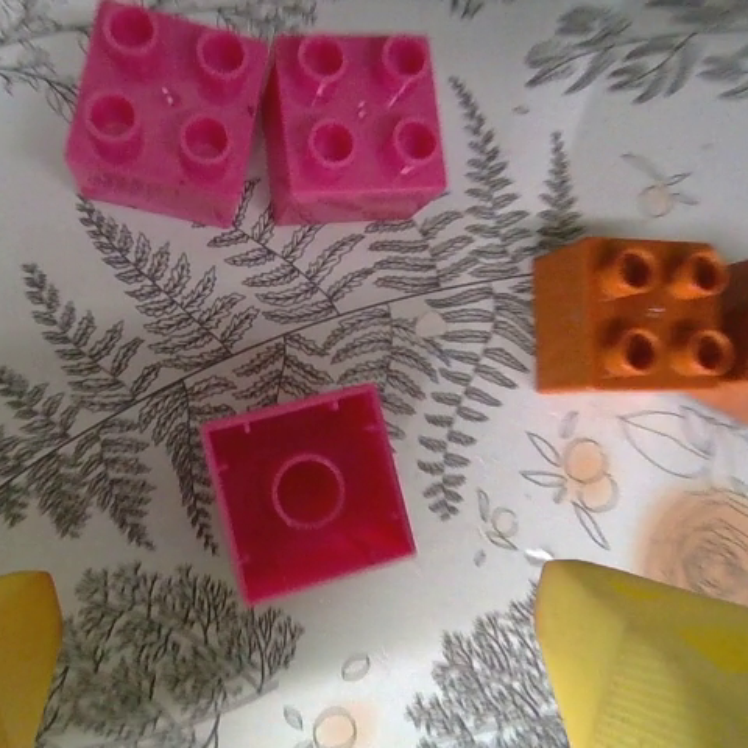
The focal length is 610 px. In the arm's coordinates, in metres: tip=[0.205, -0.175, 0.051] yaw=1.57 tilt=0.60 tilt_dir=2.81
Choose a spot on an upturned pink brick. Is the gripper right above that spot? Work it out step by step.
Upturned pink brick: at (310, 491)
Spot straight below the gripper: (284, 582)
Gap right in the image: about 0.005 m
Gap up in the image: about 0.015 m
Image right, in the arm's axes = (cos(yaw), sin(yaw)) = (cos(1.57), sin(1.57)) = (0.001, 1.000)
Image up, in the arm's axes = (-sin(yaw), cos(yaw)) = (-1.000, 0.001)
Move = gap right * image right + gap up * image up = 0.005 * (0.001, 1.000) + 0.015 * (-1.000, 0.001) = (-0.015, 0.005) m
Goal = tip + move = (0.205, -0.175) + (-0.015, 0.005) = (0.190, -0.170) m
Length of the move = sqrt((-0.015)^2 + 0.005^2) = 0.016 m
Lined up (within 0.02 m)? 0.016 < 0.02, so yes
